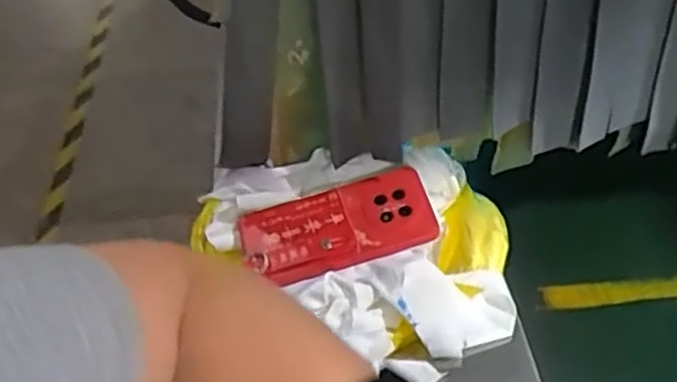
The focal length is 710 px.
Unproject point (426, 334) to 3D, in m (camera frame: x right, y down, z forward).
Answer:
(0.070, 0.114, 0.563)

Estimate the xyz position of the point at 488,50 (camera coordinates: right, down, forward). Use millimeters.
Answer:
(124, -115, 582)

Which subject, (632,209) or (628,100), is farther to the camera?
(632,209)

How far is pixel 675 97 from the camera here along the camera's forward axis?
2.078ft

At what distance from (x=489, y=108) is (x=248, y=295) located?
36.7 cm

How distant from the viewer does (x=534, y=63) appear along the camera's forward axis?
0.586 m

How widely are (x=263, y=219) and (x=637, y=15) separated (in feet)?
1.172

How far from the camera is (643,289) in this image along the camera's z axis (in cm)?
64.5

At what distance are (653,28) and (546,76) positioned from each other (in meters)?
0.091

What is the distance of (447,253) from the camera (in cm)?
61.4

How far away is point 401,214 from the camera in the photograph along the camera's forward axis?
2.041ft

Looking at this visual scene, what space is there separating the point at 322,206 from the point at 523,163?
203 millimetres

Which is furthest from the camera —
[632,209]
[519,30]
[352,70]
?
[632,209]

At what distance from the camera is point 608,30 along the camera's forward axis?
0.570 metres

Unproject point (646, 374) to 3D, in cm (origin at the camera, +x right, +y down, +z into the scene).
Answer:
(25.7, 15.3, 59.1)

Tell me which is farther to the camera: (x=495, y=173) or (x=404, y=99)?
(x=495, y=173)

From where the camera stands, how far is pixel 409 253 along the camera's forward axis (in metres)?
0.610

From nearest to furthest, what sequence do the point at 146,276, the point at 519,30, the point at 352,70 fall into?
the point at 146,276
the point at 519,30
the point at 352,70

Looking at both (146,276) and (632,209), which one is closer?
(146,276)

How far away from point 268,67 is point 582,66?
10.34 inches

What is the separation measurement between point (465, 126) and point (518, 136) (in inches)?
2.65

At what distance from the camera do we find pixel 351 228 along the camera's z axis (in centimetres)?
62.3

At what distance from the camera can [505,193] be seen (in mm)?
702
